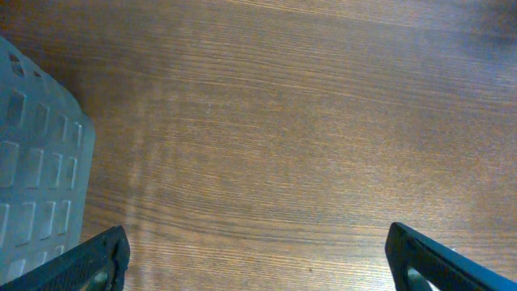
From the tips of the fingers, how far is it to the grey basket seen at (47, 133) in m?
0.198 m.
